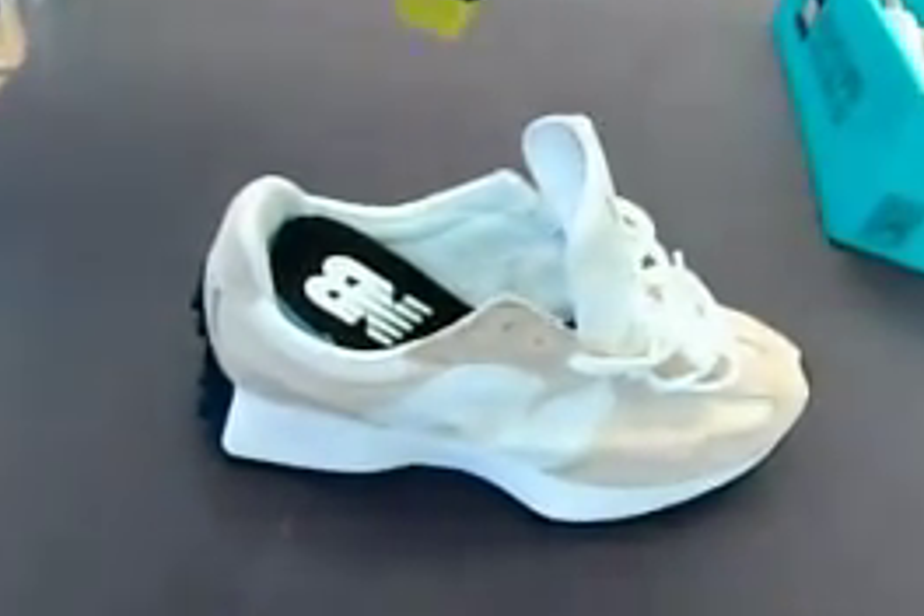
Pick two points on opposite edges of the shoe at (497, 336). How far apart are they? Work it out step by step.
Physical size ~ 21.5 cm
Edge pixels: (230, 395), (709, 291)
Apparent size = sqrt((709 - 230)**2 + (395 - 291)**2) = 490 px
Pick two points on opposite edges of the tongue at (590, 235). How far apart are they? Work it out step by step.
Physical size ~ 9.0 cm
Edge pixels: (555, 117), (625, 348)
Apparent size = sqrt((625 - 555)**2 + (348 - 117)**2) = 241 px
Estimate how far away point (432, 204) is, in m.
0.302
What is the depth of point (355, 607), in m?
0.298
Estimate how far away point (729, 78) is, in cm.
61.2
